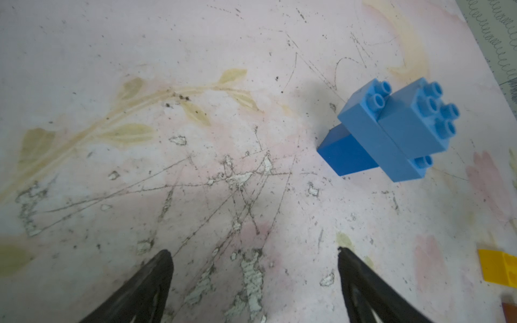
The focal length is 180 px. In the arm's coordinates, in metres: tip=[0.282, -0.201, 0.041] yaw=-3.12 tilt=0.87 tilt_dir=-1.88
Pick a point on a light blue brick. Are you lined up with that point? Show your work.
Light blue brick: pixel (415, 118)
Where the gripper would land, going straight down: (240, 252)
Error right in the picture ≈ 0.075 m
Error up in the picture ≈ 0.066 m
Picture right, in the arm's axes = (cos(yaw), sin(yaw)) = (cos(-3.12), sin(-3.12)) = (-1.000, -0.022)
Picture up, in the arm's axes = (-sin(yaw), cos(yaw)) = (0.022, -1.000)
Move = error right × picture right + error up × picture up = 0.075 × (-1.000, -0.022) + 0.066 × (0.022, -1.000) = (-0.074, -0.068) m
Target = tip + move = (0.282, -0.201) + (-0.074, -0.068) = (0.208, -0.269) m
Length of the move = √((-0.074)² + (-0.068)²) = 0.100 m
Lined up (within 0.02 m)? 0.100 ≥ 0.02, so no
